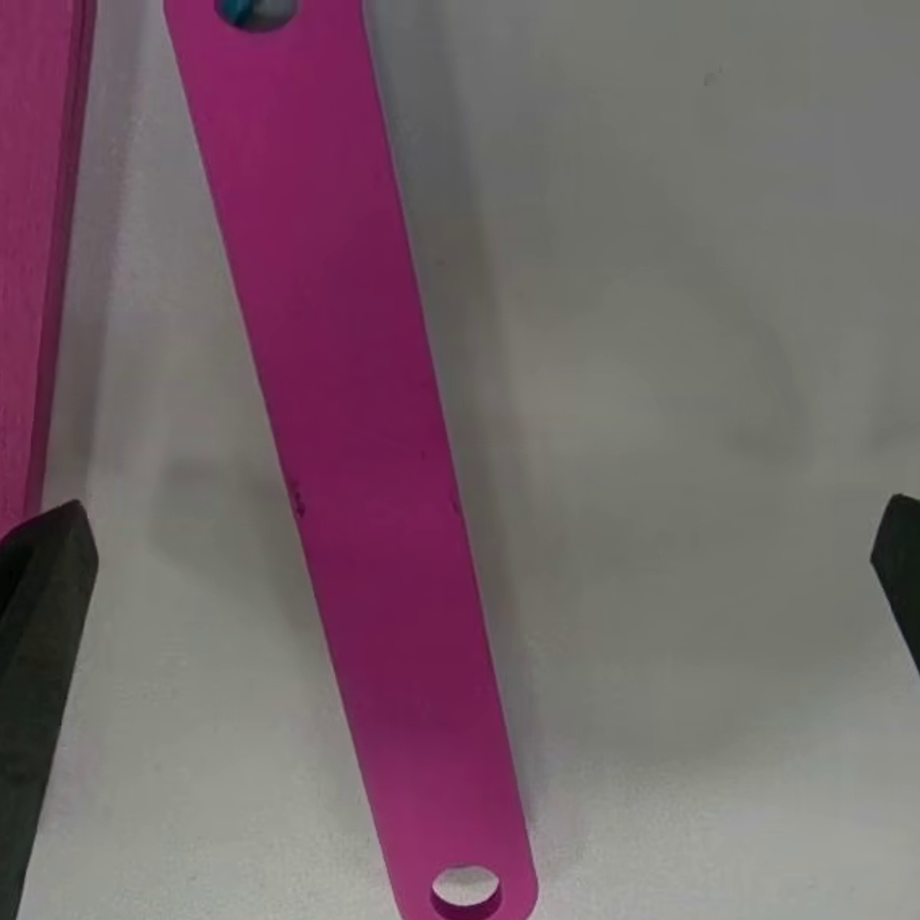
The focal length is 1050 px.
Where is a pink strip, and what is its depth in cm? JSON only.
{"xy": [284, 99], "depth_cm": 11.0}
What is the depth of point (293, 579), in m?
0.14
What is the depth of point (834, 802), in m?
0.15
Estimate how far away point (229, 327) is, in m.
0.13
